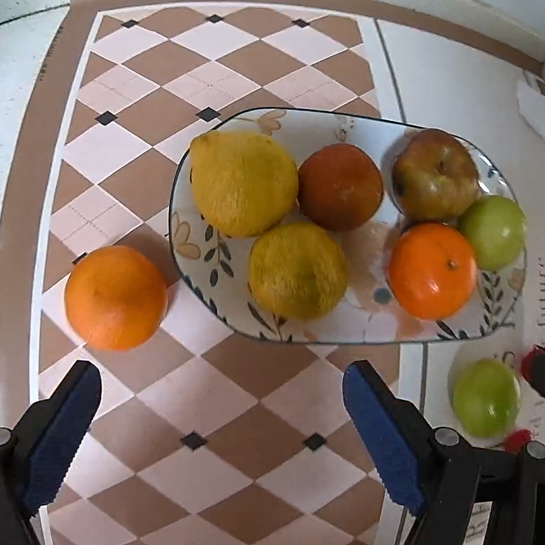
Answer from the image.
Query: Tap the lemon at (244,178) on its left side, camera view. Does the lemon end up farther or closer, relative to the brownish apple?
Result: closer
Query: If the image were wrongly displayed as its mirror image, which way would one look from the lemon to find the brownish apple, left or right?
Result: left
